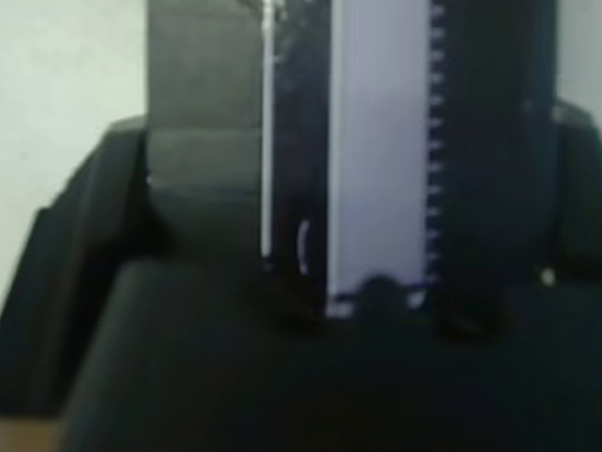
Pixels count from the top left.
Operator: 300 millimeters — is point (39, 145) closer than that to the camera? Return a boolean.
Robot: true
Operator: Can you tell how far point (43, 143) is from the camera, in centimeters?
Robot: 12.1 centimeters
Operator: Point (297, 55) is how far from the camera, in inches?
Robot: 3.1 inches
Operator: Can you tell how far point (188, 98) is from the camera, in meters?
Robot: 0.083 meters
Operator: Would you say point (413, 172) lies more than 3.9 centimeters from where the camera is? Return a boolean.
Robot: true
